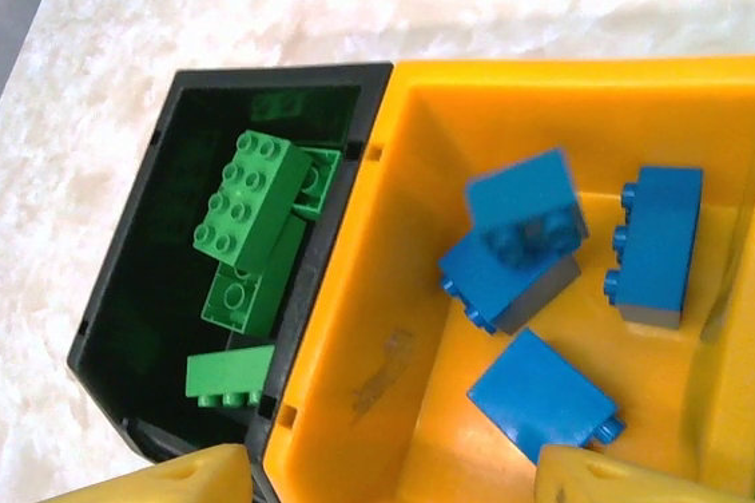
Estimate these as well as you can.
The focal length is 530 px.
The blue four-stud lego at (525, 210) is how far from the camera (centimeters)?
16.2

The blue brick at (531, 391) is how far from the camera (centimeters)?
17.3

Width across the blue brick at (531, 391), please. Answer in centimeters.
3.8

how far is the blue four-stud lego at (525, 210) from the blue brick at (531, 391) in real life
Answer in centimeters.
5.9

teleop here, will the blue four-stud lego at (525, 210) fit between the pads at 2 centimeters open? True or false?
false

